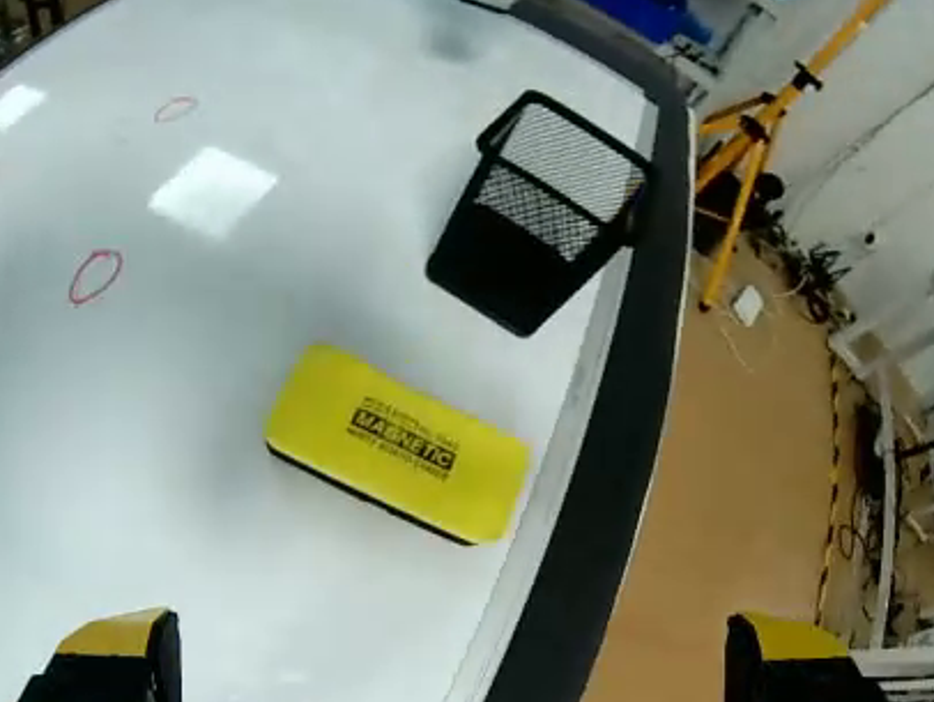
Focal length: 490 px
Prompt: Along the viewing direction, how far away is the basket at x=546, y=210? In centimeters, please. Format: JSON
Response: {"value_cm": 19}

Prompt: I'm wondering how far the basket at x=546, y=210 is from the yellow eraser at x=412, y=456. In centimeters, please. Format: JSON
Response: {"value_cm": 12}

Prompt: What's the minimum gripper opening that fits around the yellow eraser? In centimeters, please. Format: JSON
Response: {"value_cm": 5}

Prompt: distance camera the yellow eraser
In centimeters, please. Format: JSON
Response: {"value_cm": 20}

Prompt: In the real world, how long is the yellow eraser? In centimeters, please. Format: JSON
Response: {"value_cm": 11}

